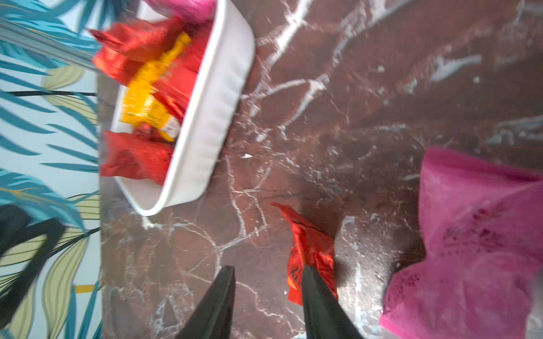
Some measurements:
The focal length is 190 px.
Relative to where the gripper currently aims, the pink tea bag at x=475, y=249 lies 10 cm right and 2 cm up.
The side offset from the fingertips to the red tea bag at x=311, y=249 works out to 3 cm right.
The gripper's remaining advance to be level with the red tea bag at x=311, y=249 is 4 cm.
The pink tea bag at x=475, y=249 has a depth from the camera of 9 cm.
